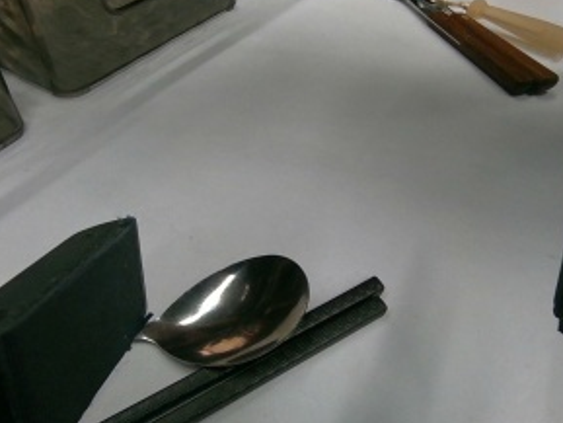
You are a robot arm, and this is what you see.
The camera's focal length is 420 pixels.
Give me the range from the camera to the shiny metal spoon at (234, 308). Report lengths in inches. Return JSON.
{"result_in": 5.4}
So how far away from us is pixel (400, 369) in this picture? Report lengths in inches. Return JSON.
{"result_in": 5.5}
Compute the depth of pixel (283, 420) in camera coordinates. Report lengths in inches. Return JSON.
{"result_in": 5.0}
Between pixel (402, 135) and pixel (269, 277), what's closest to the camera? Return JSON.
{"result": "pixel (269, 277)"}
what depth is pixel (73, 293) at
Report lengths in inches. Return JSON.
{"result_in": 2.7}
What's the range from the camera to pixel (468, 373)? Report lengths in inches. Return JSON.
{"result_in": 5.5}
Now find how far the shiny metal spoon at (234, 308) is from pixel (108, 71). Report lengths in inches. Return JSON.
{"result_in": 6.2}
